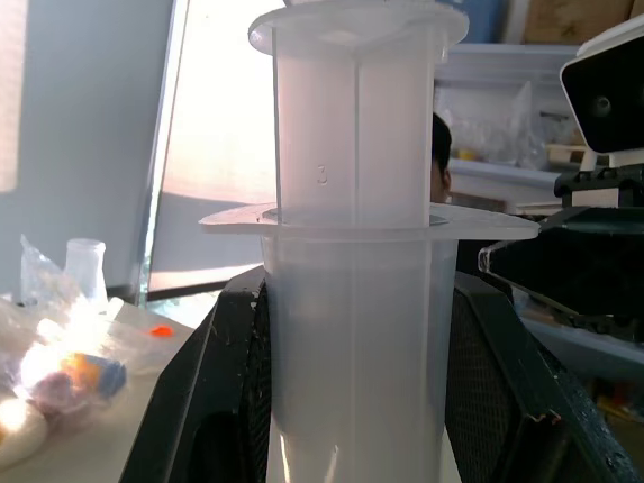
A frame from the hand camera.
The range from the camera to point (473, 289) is 8.0 centimeters.
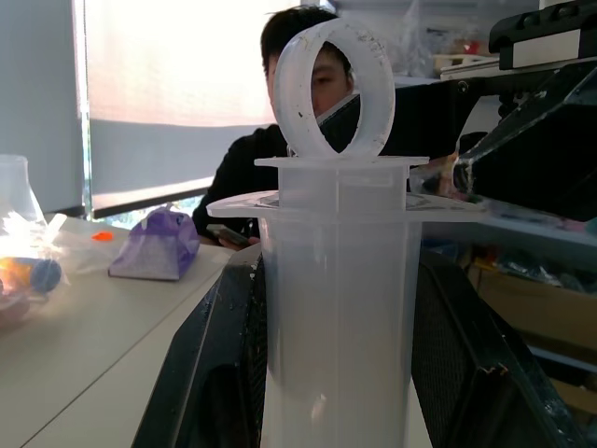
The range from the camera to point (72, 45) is 88.4 centimeters.
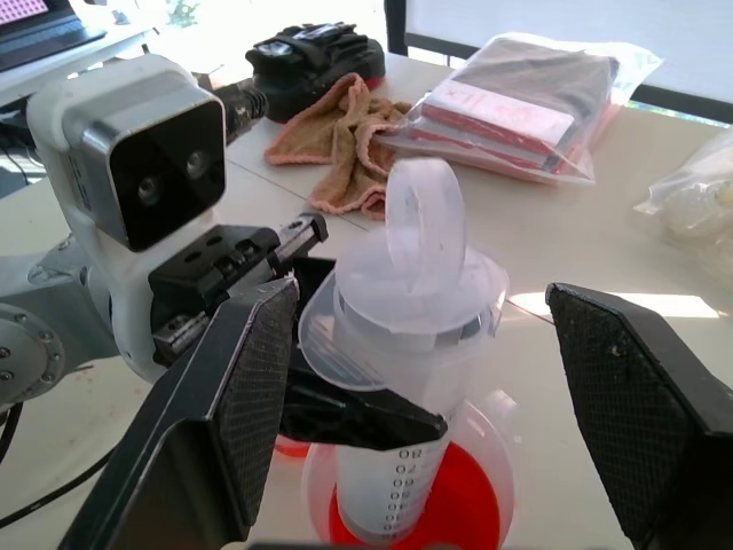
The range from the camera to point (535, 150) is 47.7 centimeters.
